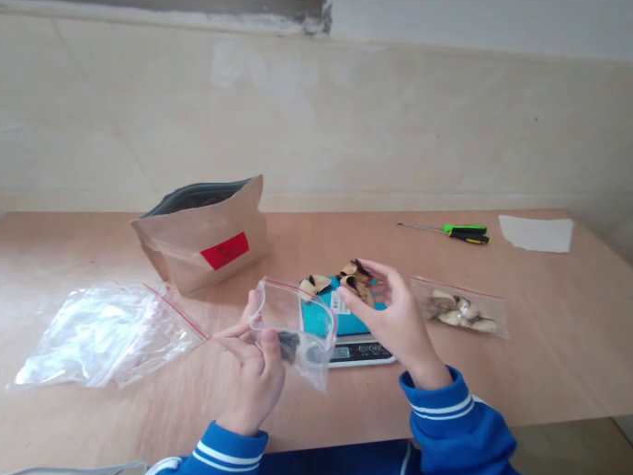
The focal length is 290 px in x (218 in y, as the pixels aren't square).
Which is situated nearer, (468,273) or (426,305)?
(426,305)

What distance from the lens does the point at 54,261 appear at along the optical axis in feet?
1.74

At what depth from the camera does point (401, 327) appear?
259 mm

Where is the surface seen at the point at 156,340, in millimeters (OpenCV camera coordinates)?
(-218, 188, 403)

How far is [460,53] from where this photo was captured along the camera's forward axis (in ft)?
1.34

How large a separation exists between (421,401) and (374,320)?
0.10m

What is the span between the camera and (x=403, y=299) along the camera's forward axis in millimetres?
272

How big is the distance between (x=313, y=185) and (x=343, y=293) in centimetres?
36.1

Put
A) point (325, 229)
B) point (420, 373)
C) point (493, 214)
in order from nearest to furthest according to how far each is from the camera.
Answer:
1. point (420, 373)
2. point (325, 229)
3. point (493, 214)

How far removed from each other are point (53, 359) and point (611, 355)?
2.490ft

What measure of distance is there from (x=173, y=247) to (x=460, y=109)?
1.665 feet

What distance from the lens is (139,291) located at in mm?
461

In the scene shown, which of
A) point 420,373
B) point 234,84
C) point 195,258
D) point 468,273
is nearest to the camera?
point 420,373

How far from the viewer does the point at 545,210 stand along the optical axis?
27.72 inches

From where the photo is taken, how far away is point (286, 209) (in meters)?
0.62

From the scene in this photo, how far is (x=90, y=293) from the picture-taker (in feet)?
1.47

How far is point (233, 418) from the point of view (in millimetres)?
263

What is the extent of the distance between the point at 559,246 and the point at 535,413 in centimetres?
42.9

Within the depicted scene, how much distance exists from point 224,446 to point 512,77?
2.280 ft

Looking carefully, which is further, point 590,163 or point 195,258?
point 590,163

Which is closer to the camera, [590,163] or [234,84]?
[234,84]

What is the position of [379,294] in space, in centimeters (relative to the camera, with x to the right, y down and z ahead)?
(7.4, 8.9, 33.6)

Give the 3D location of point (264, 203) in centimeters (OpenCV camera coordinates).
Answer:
(-10.2, -8.9, 60.3)
